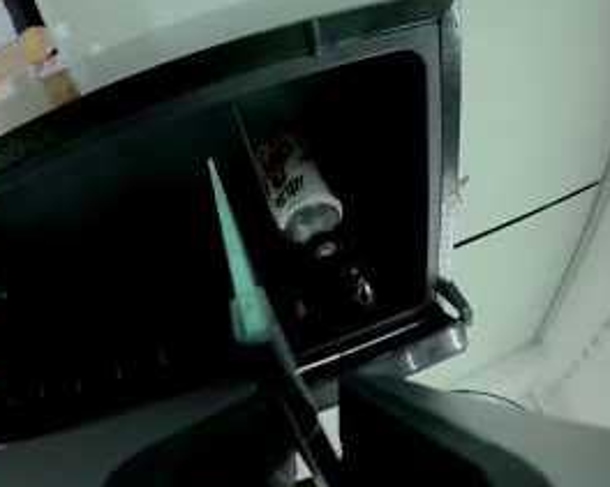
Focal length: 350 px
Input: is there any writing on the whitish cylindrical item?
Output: Yes, dark markings that look like lettering.
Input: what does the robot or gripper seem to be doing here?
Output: It seems to be reaching toward an open dark compartment, maybe to pick something up or put it in.
Input: Looking at this photo, what's the depth of point (560, 411)?
Output: about 302 cm
Input: Of point (500, 167) and the spot @ (118, 257), which sits deeper in the scene?
Output: point (500, 167)
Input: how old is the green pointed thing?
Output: Can't tell its age from a photo.
Input: As seen in the photo, which lies farther from the camera: point (5, 58) or point (493, 167)?
Output: point (493, 167)
Input: How far back from the lens is point (576, 393)?
Output: about 284 cm
